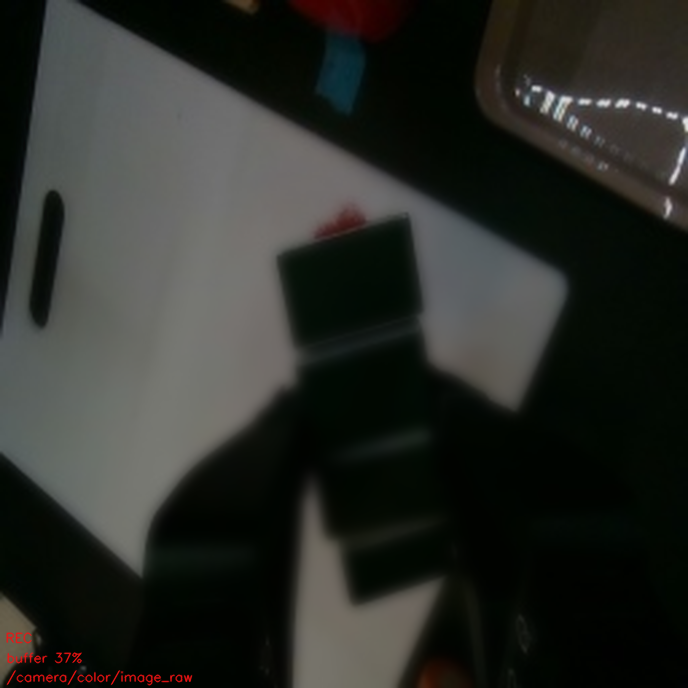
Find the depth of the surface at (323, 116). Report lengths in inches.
Approx. 9.7 inches.
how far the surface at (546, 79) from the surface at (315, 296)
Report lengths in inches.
Approx. 6.7 inches.
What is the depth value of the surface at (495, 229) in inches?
Approx. 8.8 inches.
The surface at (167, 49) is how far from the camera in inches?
Approx. 10.8 inches.
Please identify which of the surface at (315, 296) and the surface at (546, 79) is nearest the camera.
The surface at (315, 296).
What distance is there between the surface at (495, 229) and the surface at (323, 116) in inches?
Approx. 4.3 inches.
